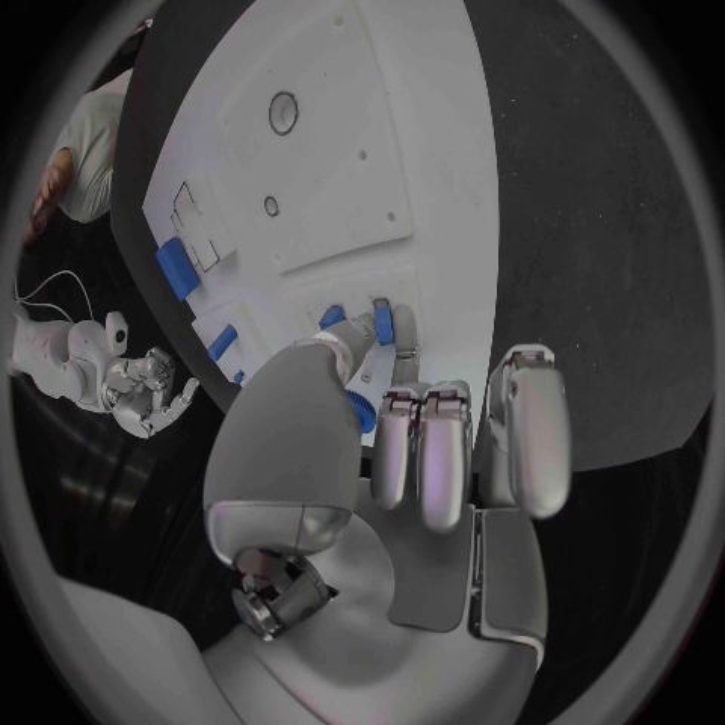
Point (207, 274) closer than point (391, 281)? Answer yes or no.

no

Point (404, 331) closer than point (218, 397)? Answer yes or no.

yes

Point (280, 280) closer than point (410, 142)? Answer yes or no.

no

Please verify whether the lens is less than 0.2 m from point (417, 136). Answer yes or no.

yes

